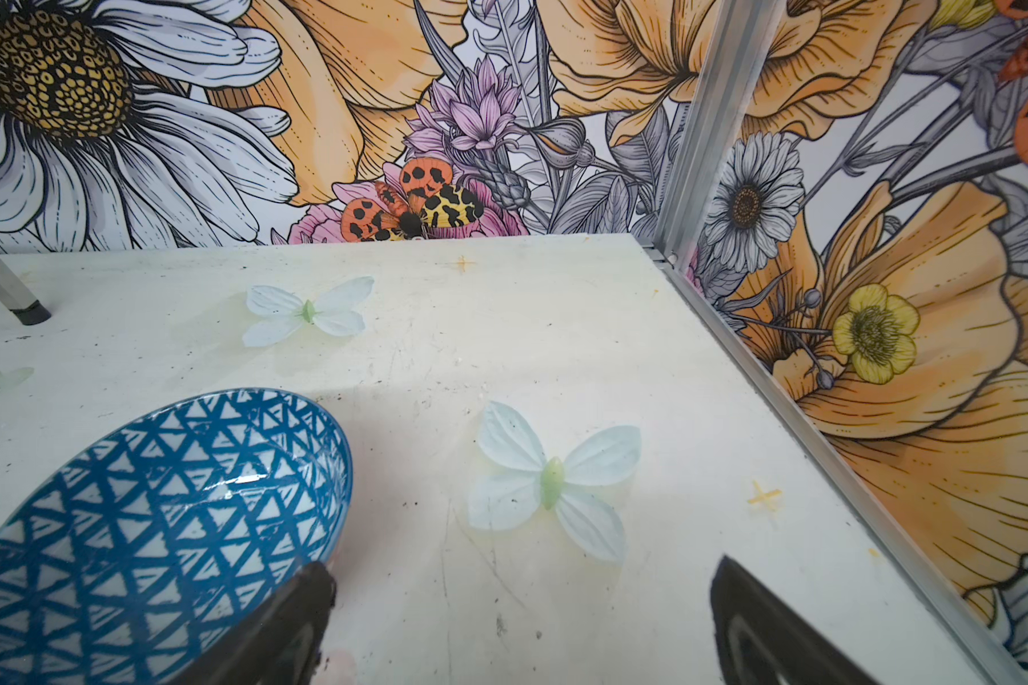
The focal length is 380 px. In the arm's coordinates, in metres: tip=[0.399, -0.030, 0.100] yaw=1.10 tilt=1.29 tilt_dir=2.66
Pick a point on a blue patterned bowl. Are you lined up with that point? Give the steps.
Blue patterned bowl: pixel (155, 540)
Spot straight below the gripper: (506, 674)
Offset right in the image ≈ -0.160 m
Offset up in the image ≈ 0.042 m
Image right, in the arm's axes = (cos(yaw), sin(yaw)) = (cos(1.10), sin(1.10)) = (0.454, 0.891)
Image up, in the arm's axes = (-sin(yaw), cos(yaw)) = (-0.891, 0.454)
Move = offset right × image right + offset up × image up = -0.160 × (0.454, 0.891) + 0.042 × (-0.891, 0.454) = (-0.110, -0.123) m
Goal = tip + move = (0.399, -0.030) + (-0.110, -0.123) = (0.289, -0.153) m
Length of the move = √((-0.110)² + (-0.123)²) = 0.165 m
Lined up (within 0.02 m)? 0.165 ≥ 0.02, so no
